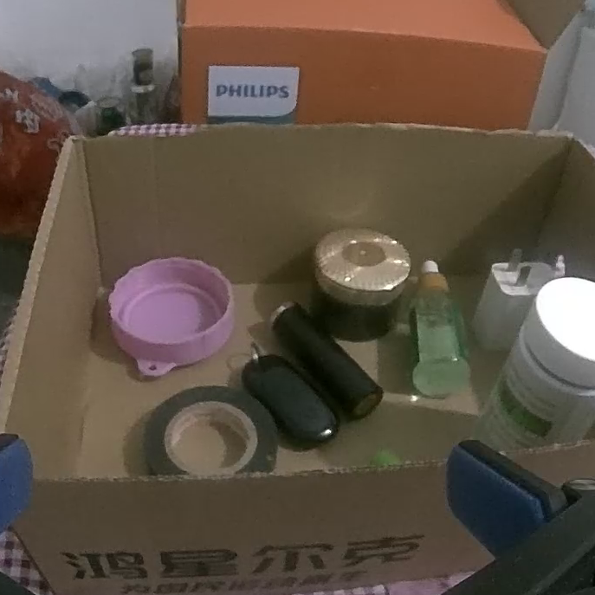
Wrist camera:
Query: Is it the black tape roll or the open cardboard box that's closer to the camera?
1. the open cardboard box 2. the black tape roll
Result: 1. the open cardboard box
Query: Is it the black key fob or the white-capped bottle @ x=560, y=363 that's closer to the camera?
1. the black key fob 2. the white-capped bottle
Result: 2. the white-capped bottle
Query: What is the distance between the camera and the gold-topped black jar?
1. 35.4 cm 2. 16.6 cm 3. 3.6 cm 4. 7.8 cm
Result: 1. 35.4 cm
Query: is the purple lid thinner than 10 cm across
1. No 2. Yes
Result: 2. Yes
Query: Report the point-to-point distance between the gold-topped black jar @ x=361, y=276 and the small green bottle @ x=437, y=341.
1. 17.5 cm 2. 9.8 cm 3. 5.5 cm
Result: 3. 5.5 cm
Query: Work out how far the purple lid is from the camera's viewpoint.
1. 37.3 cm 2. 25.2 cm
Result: 1. 37.3 cm
